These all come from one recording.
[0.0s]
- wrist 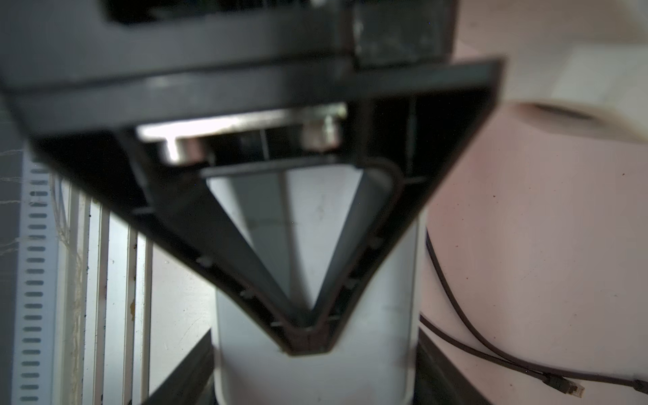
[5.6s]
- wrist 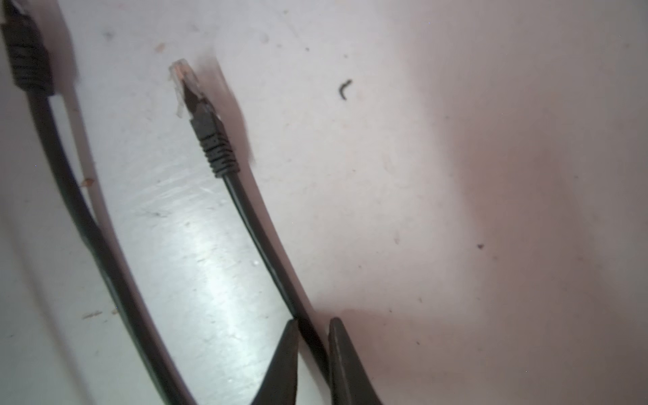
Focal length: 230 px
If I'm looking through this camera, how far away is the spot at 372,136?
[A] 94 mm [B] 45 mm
A
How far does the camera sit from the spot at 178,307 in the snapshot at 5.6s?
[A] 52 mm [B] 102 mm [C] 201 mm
B
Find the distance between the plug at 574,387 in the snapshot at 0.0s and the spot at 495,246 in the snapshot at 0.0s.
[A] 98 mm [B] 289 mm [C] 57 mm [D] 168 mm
D
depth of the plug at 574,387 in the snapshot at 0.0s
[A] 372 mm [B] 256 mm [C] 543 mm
B
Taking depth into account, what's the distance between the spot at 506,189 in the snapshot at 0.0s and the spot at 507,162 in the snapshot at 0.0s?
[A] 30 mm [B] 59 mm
A
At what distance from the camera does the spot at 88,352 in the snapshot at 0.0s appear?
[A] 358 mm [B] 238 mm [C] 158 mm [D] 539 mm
B
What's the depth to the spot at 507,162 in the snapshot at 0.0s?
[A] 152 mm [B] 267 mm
B
